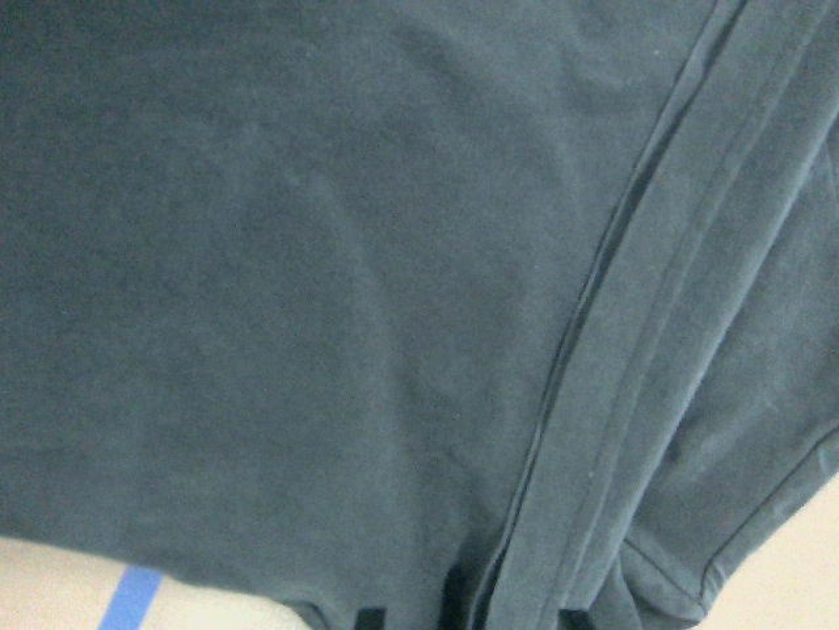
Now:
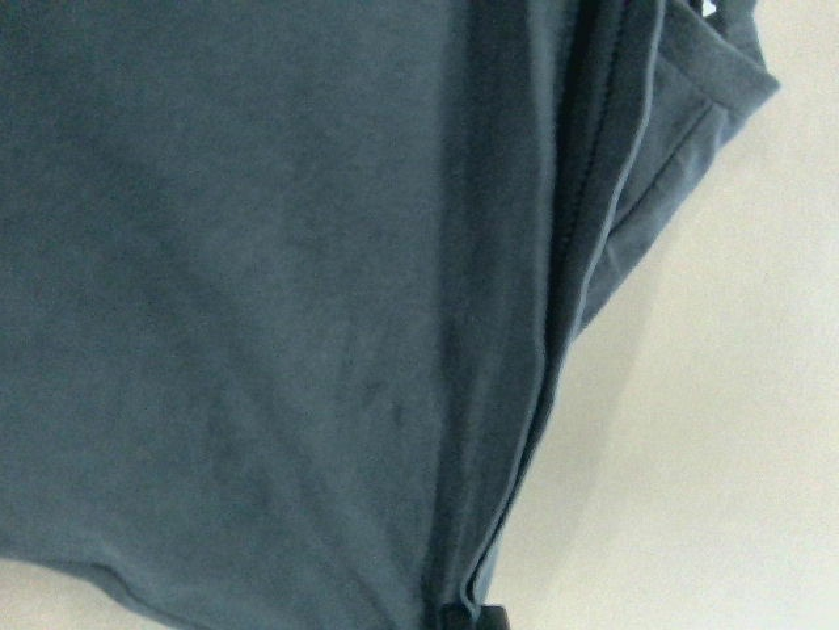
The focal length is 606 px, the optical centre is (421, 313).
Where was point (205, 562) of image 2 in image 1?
out of view
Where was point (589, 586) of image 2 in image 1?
out of view
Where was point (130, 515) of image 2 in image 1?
out of view
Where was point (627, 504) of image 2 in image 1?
out of view
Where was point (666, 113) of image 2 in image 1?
out of view
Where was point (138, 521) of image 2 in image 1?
out of view
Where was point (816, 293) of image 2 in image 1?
out of view
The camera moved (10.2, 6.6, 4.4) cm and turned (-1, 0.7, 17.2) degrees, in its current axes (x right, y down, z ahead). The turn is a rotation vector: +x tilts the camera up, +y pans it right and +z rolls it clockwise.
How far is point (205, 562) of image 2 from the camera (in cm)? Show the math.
Same point in image 1: out of view, so can't triangulate
Depth by eye ≈ 14.6 cm
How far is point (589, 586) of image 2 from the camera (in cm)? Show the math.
Same point in image 1: out of view, so can't triangulate
Depth by eye ≈ 18.8 cm
